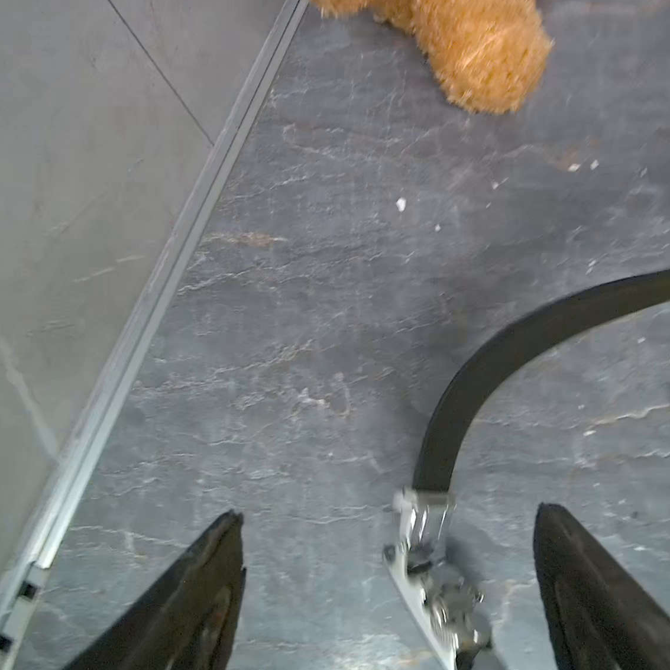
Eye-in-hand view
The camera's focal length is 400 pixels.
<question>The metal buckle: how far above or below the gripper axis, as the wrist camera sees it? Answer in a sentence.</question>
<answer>In the gripper frame, the vertical correction needed to align with the metal buckle is 0.127 m down.</answer>
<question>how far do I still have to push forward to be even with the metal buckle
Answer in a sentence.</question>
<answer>For the fingertips to be even with the metal buckle, the arm must advance 0.058 m.</answer>
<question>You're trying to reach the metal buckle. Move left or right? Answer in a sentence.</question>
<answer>In the photo, the metal buckle is found to the right of the gripper.</answer>
